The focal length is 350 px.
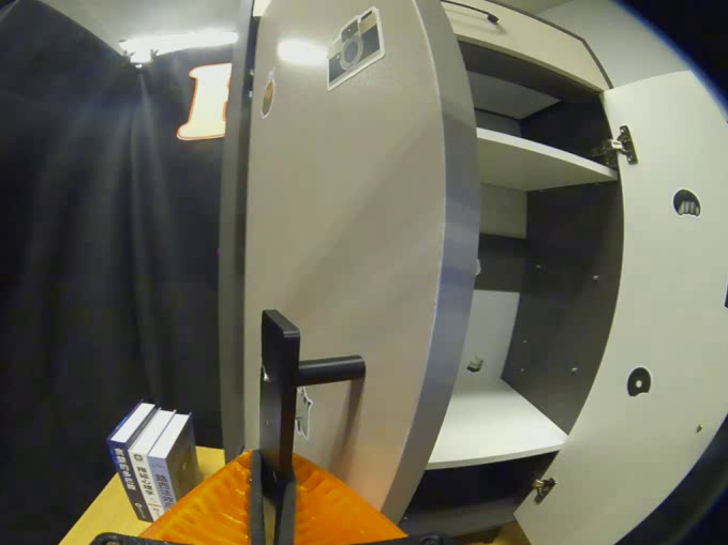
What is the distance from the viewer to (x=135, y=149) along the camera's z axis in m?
0.795

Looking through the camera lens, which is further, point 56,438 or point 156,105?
point 156,105

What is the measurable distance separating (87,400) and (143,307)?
0.347 meters

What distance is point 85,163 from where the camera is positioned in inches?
24.32

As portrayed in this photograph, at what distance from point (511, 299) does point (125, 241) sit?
3.233ft

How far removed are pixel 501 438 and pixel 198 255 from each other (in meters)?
0.856

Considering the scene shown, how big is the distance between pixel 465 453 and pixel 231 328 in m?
0.376

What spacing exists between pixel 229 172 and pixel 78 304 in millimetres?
685

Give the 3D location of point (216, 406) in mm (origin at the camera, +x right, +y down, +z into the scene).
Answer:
(-433, 464, 892)

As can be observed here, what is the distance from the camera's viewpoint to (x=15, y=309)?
42.6cm

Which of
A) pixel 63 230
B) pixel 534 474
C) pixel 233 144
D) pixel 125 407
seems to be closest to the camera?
pixel 233 144

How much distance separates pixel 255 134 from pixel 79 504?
3.523 ft

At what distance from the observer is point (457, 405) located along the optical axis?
571mm

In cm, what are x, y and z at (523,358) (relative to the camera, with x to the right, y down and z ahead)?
(34.0, 18.4, 63.6)

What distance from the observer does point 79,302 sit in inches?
24.60

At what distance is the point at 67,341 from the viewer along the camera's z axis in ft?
1.873

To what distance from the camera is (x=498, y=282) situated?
0.665m

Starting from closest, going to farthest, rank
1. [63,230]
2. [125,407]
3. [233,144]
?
[233,144]
[63,230]
[125,407]

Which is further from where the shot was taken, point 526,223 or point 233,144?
point 526,223

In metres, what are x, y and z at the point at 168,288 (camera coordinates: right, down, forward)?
(-0.539, 0.044, 0.841)

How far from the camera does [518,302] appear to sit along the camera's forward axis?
0.680 meters

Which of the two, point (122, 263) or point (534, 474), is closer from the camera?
point (534, 474)

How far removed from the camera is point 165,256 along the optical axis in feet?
2.737
